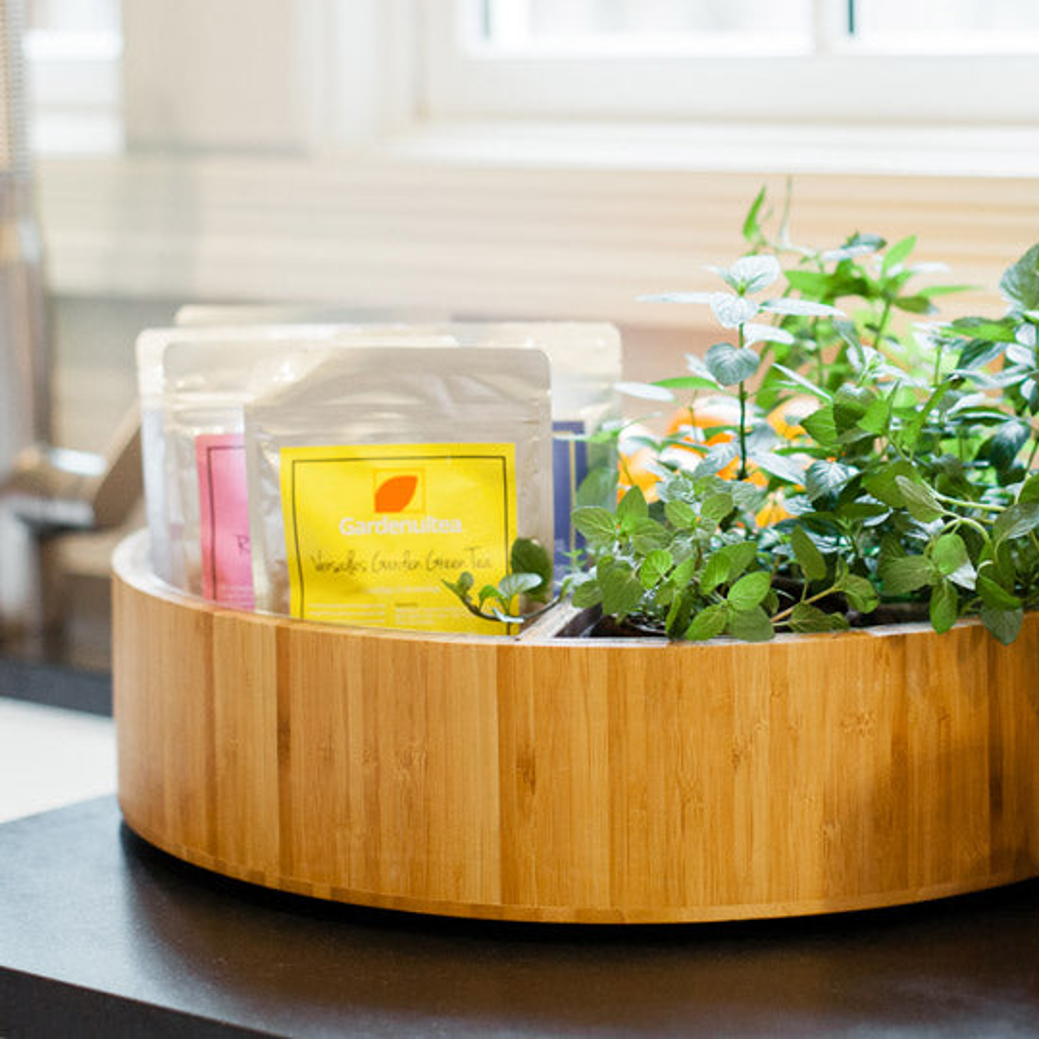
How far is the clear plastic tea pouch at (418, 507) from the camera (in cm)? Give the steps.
Endpoints: (249, 488), (553, 490)
Real size ≈ 12.1 cm
Size in the image = √((553 − 249)² + (490 − 488)²) = 304 px
Focal length ≈ 4440 px
Depth = focal length × real size ÷ size in the image = 4440 × 12.1 ÷ 304 = 176.7 cm
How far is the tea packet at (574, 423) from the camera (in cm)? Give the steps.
Endpoints: (453, 324), (561, 573)
Real size ≈ 11.4 cm
Size in the image = √((561 − 453)² + (573 − 324)²) = 271 px
Depth = focal length × real size ÷ size in the image = 4440 × 11.4 ÷ 271 = 186.8 cm
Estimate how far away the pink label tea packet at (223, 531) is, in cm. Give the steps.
Endpoints: (219, 433), (229, 607)
Real size ≈ 7.2 cm
Size in the image = √((229 − 219)² + (607 − 433)²) = 174 px
Depth = focal length × real size ÷ size in the image = 4440 × 7.2 ÷ 174 = 183.7 cm
